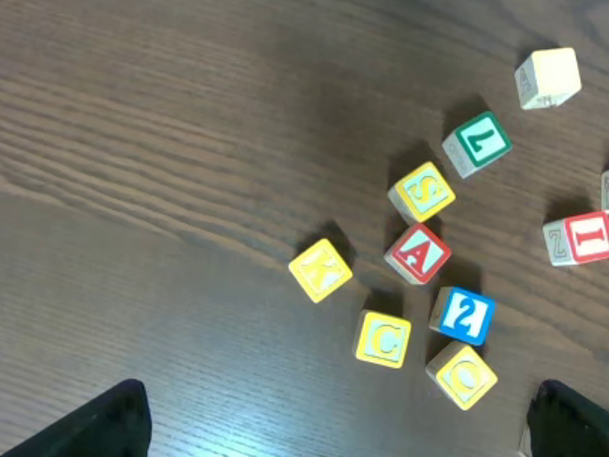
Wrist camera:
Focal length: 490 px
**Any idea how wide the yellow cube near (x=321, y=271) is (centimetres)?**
Approx. 3 cm

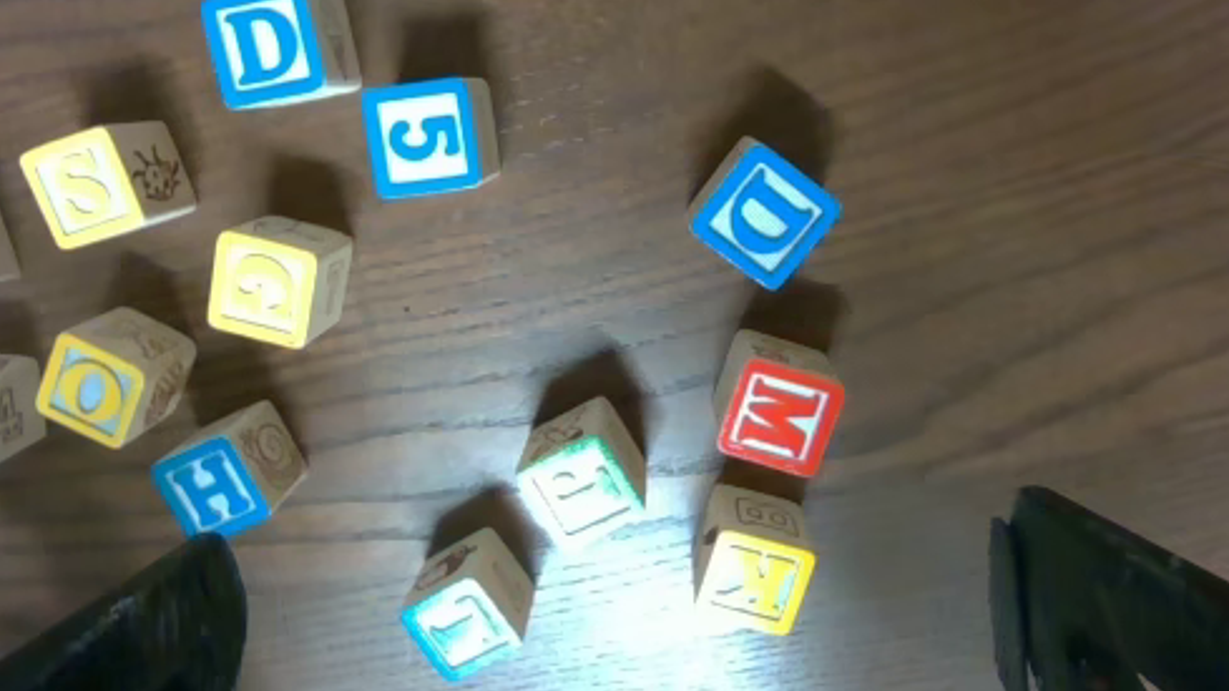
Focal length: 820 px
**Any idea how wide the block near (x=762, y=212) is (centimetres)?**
Approx. 3 cm

